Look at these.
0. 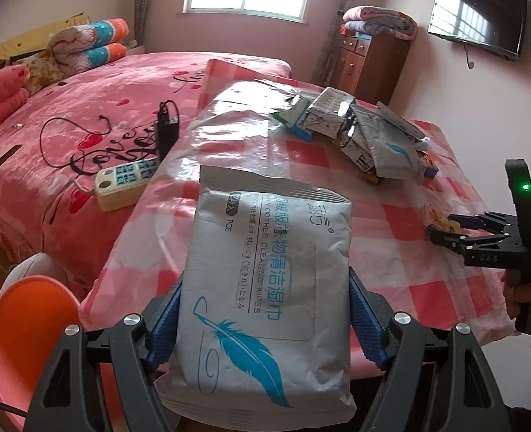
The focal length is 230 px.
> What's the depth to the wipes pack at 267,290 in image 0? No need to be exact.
Approx. 10 centimeters.
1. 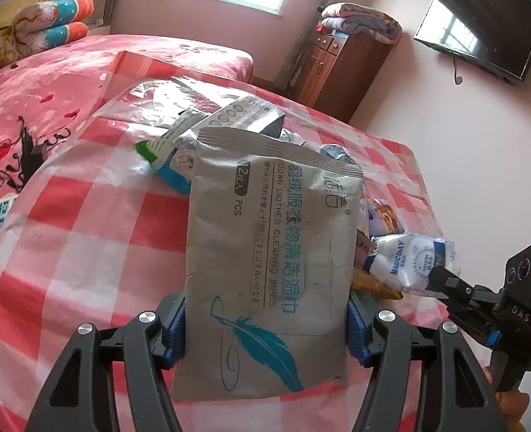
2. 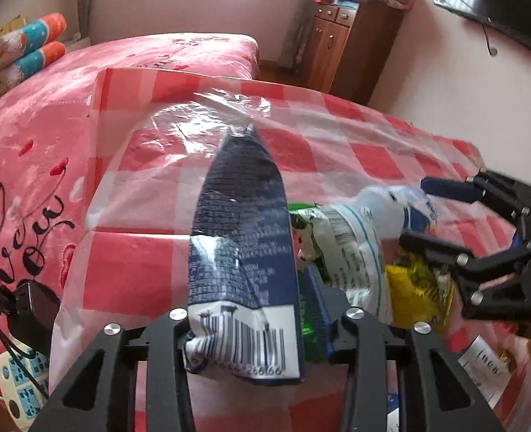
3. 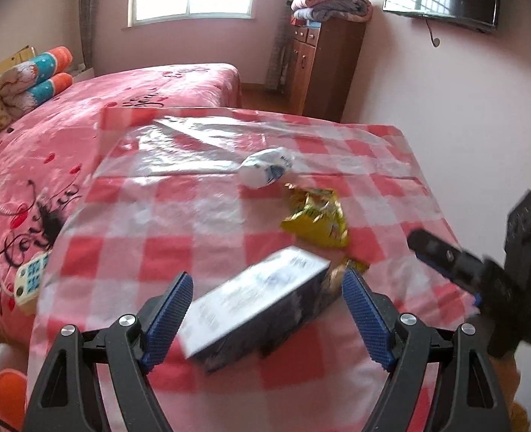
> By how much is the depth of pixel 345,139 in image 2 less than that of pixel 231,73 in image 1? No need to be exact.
59 centimeters.
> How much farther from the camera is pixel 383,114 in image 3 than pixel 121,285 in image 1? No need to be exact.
90 centimeters.
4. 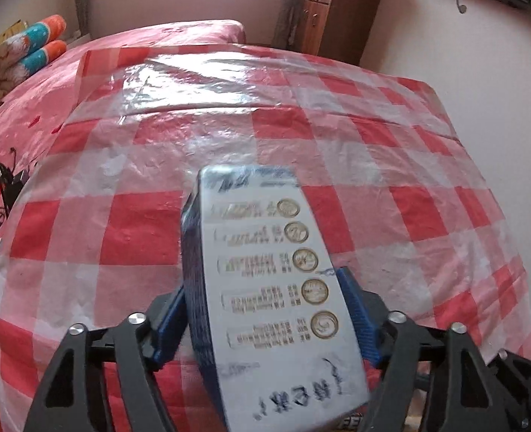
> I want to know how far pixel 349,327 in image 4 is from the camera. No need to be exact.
Approx. 8 centimeters.
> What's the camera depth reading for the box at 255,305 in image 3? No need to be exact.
Approx. 16 centimeters.
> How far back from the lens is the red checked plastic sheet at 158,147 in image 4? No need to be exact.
Approx. 18 centimeters.
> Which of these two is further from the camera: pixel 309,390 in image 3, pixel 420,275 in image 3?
Pixel 420,275 in image 3.
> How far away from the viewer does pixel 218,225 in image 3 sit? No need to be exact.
Approx. 26 centimeters.
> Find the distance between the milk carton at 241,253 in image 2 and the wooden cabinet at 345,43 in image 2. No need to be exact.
Approx. 145 centimeters.
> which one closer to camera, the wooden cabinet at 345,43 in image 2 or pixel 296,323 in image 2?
Pixel 296,323 in image 2.
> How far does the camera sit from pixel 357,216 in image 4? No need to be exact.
Approx. 16 centimeters.
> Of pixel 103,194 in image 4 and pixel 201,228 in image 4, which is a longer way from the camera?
Pixel 103,194 in image 4.
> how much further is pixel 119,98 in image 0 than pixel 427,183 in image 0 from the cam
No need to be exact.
Approx. 32 centimeters.
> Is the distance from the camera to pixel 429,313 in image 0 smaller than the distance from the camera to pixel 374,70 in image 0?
Yes.
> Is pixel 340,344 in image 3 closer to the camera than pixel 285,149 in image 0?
Yes.
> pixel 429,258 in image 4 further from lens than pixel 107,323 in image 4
Yes.
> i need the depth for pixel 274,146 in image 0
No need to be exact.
Approx. 30 centimeters.
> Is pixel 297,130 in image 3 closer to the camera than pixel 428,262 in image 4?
No.
